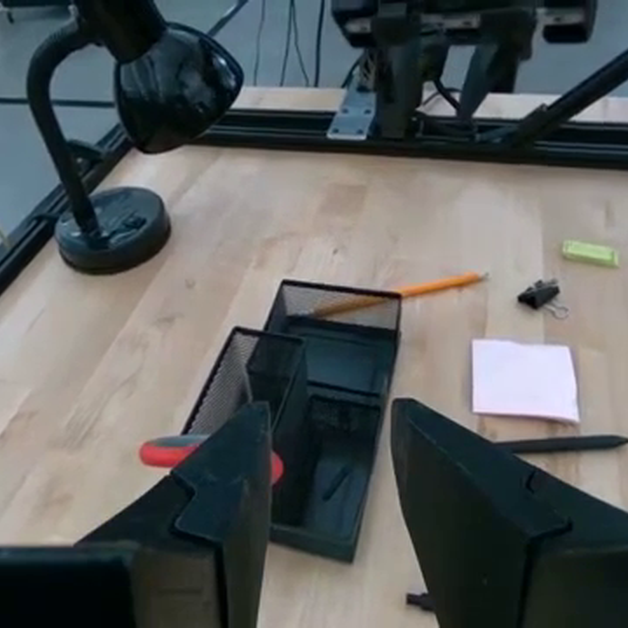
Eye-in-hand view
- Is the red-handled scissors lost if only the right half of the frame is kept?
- yes
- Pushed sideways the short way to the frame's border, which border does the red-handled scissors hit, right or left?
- left
